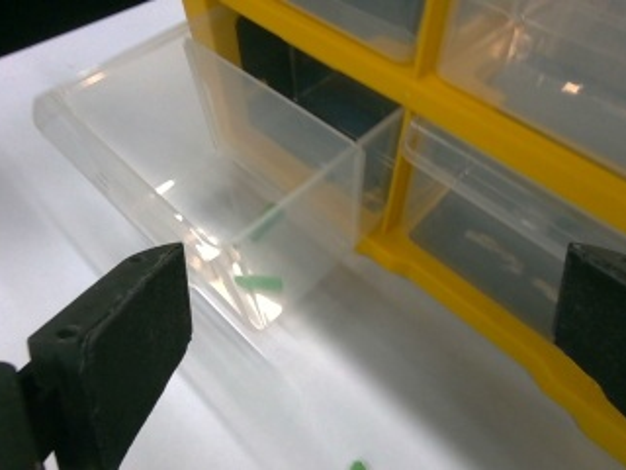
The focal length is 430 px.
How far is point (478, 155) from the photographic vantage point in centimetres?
15.2

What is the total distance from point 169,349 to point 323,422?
0.137m

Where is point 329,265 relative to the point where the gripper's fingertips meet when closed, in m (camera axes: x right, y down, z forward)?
(-0.006, 0.009, 0.103)

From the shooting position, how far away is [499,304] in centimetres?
20.4

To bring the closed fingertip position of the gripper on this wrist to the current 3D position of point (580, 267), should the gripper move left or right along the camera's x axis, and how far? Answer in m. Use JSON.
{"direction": "right", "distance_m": 0.039}

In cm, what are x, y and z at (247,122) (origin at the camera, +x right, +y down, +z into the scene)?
(-3.3, -5.7, 21.7)

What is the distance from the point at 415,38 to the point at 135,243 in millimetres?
196

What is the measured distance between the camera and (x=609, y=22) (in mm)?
106

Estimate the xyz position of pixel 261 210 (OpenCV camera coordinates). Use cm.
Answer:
(-3.3, -1.6, 27.3)

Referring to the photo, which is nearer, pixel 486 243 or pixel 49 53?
pixel 486 243

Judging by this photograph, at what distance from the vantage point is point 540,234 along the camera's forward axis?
0.143m

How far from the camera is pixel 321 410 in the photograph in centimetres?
20.2

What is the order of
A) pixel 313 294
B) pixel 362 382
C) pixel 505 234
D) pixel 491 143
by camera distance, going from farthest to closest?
1. pixel 313 294
2. pixel 362 382
3. pixel 505 234
4. pixel 491 143

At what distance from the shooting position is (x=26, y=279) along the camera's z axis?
0.815 ft

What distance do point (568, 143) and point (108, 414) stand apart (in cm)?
14.1

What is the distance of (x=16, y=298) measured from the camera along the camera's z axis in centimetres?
24.1

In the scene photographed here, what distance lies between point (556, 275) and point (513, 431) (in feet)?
0.260

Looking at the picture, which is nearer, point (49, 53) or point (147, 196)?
point (147, 196)

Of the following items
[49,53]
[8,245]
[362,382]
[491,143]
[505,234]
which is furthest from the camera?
[49,53]

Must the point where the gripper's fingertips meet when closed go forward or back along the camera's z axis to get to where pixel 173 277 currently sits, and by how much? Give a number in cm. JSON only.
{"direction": "back", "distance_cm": 2.6}

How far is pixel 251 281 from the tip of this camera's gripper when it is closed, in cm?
6.0

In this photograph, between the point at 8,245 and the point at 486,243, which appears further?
the point at 8,245

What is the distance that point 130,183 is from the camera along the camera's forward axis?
0.151m

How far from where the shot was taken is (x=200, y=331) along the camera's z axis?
227mm

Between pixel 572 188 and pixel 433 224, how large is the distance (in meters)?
0.081

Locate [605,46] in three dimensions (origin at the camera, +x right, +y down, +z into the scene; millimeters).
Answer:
(79, -51, 110)

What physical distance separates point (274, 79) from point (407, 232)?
0.132 metres
